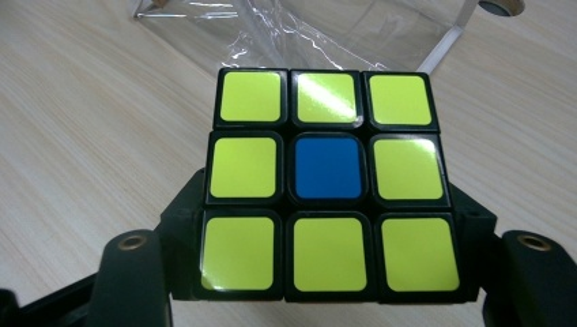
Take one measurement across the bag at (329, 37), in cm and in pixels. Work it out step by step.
Actual size ≈ 26.9 cm
Edge pixels: (162, 37), (457, 37)
Size in the image = 457 - 162 = 295 px
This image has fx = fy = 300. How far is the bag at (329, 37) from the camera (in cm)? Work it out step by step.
Distance = focal length × actual size / size in the image = 300 × 26.9 / 295 = 27.4 cm
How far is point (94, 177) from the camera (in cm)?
20.3
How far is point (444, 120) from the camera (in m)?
0.233
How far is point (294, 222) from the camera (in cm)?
6.1
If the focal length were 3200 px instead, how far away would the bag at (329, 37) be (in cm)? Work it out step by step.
Distance = focal length × actual size / size in the image = 3200 × 26.9 / 295 = 291.8 cm
